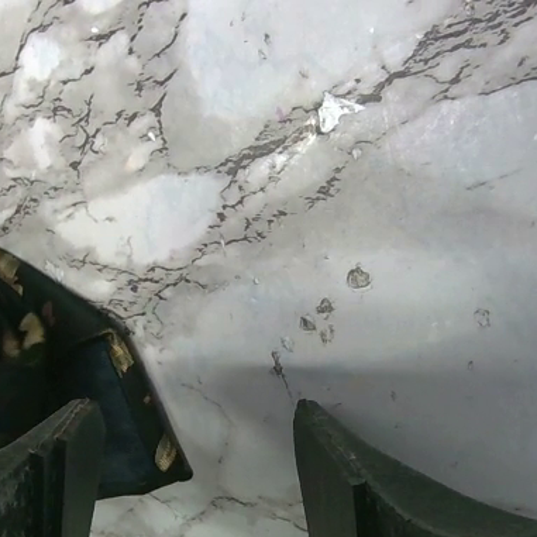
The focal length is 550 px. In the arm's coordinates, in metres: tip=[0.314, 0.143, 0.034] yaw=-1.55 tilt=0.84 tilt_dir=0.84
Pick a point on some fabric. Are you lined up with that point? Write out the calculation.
Fabric: pixel (10, 346)
Going straight down, the gripper lands at: (242, 389)
Offset right in the image ≈ -0.083 m
Offset up in the image ≈ 0.004 m
Image right, in the arm's axes = (cos(yaw), sin(yaw)) = (cos(-1.55), sin(-1.55)) = (0.021, -1.000)
Image up, in the arm's axes = (-sin(yaw), cos(yaw)) = (1.000, 0.021)
Move = offset right * image right + offset up * image up = -0.083 * (0.021, -1.000) + 0.004 * (1.000, 0.021) = (0.002, 0.083) m
New position = tip + move = (0.314, 0.143) + (0.002, 0.083) = (0.316, 0.226) m
Distance to move = sqrt(0.002^2 + 0.083^2) = 0.083 m
Lined up (within 0.02 m)? 0.083 >= 0.02, so no
